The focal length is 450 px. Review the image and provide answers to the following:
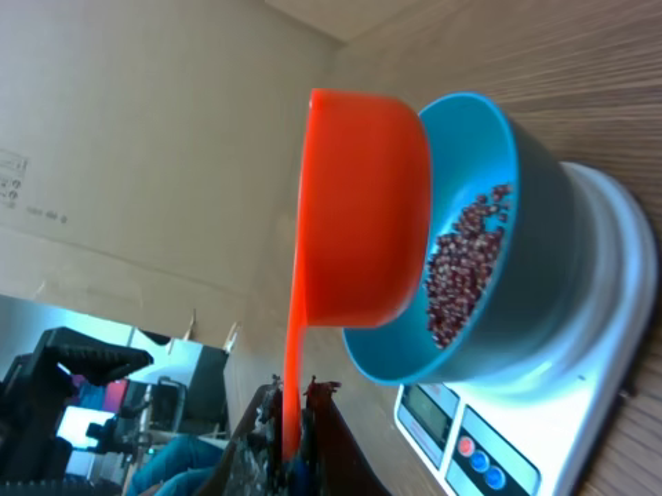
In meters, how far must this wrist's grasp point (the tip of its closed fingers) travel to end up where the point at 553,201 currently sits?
0.157

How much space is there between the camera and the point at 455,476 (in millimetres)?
291

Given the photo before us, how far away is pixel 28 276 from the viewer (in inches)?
36.93

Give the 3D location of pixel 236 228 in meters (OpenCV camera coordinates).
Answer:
(-0.220, -0.046, 1.028)

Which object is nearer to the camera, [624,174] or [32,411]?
[624,174]

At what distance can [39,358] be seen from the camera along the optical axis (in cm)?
32.5

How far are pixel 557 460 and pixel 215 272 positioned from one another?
0.909 meters

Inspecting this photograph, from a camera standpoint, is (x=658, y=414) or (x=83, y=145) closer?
(x=658, y=414)

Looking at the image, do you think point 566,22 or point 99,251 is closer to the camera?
point 566,22

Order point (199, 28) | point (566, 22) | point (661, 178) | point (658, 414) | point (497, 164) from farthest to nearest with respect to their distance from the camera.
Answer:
1. point (199, 28)
2. point (566, 22)
3. point (497, 164)
4. point (661, 178)
5. point (658, 414)

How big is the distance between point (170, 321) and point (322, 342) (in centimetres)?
59.9

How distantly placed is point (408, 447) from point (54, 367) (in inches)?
11.49

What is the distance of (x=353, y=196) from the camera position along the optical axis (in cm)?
9.5

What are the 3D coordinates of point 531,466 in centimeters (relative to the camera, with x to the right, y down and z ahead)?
(10.4, 11.4, 23.9)

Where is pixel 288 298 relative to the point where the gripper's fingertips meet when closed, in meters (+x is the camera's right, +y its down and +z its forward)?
(-0.069, 0.054, 0.687)

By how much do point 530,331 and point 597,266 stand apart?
45mm

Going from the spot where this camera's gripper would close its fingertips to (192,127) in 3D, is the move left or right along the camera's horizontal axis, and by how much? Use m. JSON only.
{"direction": "left", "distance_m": 0.285}

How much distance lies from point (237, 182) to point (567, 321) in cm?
85.8

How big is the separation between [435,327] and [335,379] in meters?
0.250

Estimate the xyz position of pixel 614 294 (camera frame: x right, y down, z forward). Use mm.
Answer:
(134, 22, 219)

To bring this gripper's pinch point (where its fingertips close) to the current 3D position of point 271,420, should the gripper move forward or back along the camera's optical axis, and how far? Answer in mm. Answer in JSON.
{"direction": "back", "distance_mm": 22}

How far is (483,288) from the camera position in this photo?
274mm

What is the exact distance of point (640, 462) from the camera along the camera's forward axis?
0.214 meters

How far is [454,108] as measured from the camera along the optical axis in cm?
26.1

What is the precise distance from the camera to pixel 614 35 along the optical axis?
0.302 meters

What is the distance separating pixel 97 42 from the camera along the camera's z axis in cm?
81.6

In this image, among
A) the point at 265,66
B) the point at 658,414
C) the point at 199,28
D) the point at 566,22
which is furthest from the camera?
the point at 265,66
